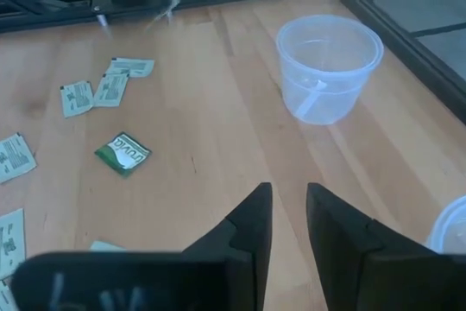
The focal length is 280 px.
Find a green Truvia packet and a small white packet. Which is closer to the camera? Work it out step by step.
Green Truvia packet: pixel (122, 154), depth ≈ 29.7 cm
Small white packet: pixel (111, 87), depth ≈ 36.6 cm
Depths: 29.7 < 36.6
Answer: green Truvia packet
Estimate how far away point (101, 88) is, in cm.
36.5
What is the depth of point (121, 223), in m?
0.25
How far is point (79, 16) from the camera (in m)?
0.46
